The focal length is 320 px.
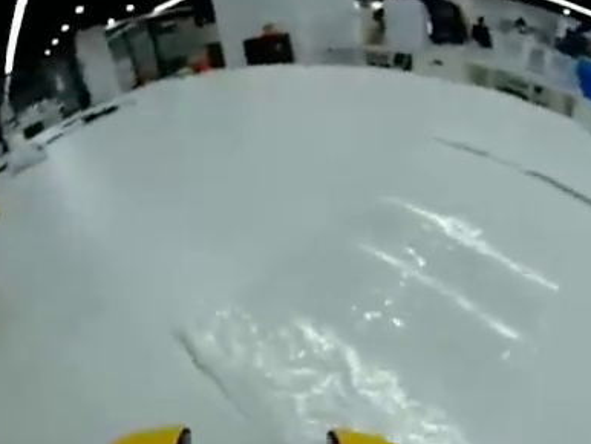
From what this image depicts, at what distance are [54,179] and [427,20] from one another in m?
2.516

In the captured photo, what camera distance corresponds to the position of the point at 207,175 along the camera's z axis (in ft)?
1.174

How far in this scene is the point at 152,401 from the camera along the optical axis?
5.38 inches

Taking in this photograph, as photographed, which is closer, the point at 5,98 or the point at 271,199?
the point at 271,199

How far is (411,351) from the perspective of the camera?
0.156 m

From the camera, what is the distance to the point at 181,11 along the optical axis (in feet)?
13.615

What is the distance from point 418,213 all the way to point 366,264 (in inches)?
3.21

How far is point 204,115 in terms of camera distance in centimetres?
61.1

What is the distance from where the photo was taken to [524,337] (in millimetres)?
152

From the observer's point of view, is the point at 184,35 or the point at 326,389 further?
the point at 184,35

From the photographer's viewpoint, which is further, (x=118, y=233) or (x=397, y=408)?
(x=118, y=233)

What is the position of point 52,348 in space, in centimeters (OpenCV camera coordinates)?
(-16.6, 8.2, 16.4)

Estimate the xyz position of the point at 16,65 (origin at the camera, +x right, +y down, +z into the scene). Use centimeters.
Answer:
(-392.8, -261.0, 304.0)

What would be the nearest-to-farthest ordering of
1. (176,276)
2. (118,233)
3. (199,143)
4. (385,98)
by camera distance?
(176,276) → (118,233) → (199,143) → (385,98)

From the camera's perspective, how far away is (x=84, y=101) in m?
3.939

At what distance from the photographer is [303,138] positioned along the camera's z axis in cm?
42.6

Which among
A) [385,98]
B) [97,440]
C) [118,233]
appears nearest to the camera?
[97,440]

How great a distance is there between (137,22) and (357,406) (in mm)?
5580

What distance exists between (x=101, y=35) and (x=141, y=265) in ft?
17.665

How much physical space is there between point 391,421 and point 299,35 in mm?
2694

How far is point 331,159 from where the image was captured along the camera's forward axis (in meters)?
0.361

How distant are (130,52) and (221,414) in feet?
17.836

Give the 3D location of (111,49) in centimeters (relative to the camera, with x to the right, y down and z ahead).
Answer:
(-268.9, -282.5, 392.8)
